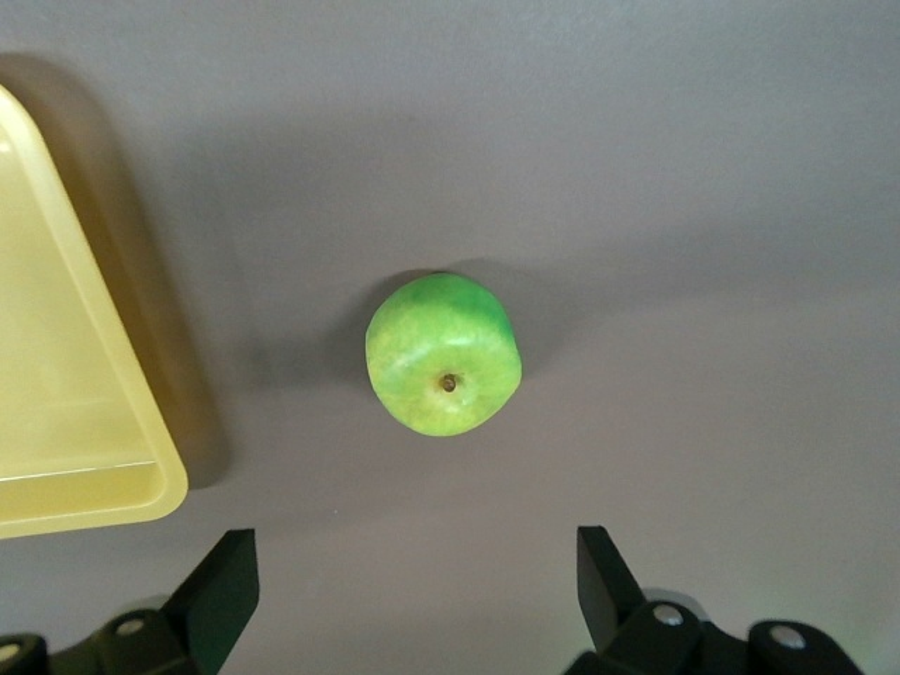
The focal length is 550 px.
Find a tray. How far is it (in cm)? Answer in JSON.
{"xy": [85, 485], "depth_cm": 34.8}
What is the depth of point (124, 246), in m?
0.290
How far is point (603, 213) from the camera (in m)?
0.293
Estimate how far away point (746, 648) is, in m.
0.099
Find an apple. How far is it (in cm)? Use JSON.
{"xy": [443, 356], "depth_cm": 25.3}
